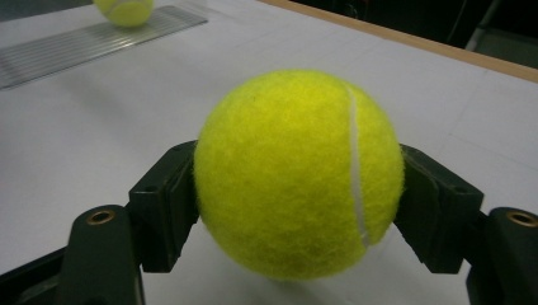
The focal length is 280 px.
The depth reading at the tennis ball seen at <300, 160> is 5.1 cm.
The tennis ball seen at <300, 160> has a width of 4.6 cm.
